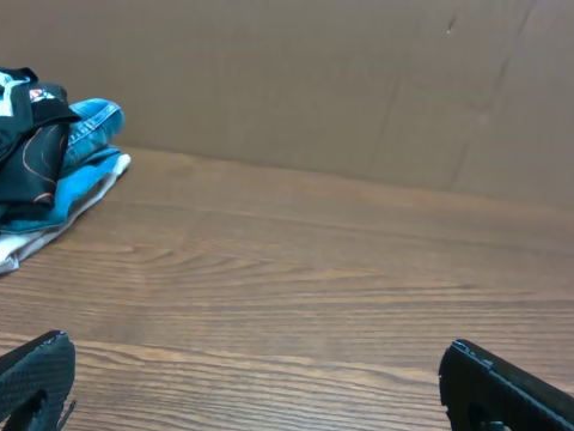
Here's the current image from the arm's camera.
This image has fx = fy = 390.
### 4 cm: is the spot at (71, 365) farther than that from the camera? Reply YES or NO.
YES

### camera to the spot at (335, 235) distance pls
47.7 cm from the camera.

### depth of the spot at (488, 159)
Depth: 64.8 cm.

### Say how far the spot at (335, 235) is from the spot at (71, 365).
Straight line: 40.1 cm.

